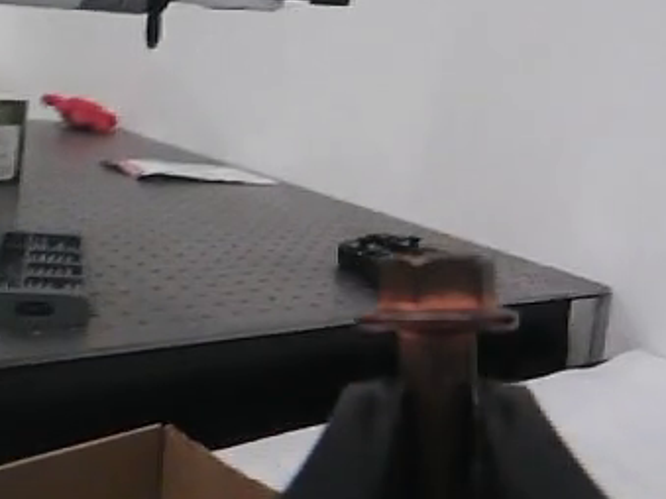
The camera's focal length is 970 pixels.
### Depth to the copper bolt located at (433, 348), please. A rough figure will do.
That's 12 cm.

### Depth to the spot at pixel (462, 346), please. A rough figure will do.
That's 12 cm.

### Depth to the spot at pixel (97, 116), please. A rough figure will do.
That's 170 cm.

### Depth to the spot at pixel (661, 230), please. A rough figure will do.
That's 92 cm.

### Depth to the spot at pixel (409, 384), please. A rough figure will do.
That's 12 cm.

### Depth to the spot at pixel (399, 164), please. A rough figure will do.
That's 119 cm.

